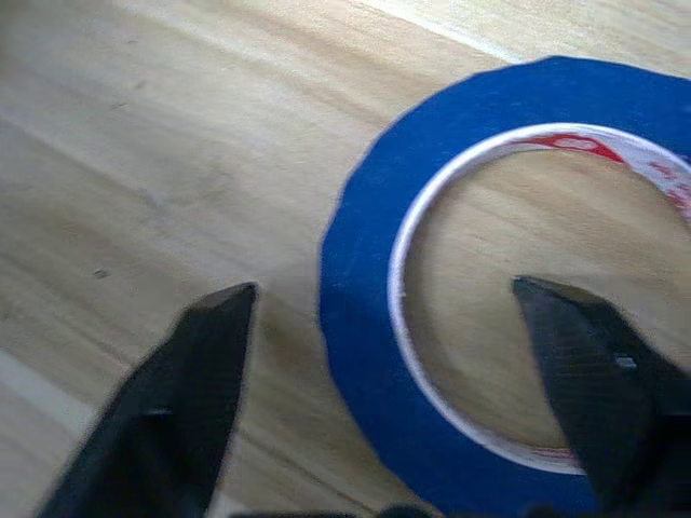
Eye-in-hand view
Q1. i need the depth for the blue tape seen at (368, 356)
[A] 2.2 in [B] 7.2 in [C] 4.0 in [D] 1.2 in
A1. C

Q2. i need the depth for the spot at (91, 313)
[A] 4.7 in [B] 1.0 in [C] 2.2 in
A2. A

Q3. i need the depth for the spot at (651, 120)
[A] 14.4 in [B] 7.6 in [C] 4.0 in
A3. C

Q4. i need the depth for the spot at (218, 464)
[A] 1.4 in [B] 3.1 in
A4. B

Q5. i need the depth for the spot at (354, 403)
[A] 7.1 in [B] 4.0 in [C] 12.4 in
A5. B

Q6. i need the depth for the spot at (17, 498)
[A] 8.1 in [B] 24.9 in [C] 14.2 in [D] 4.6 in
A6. D

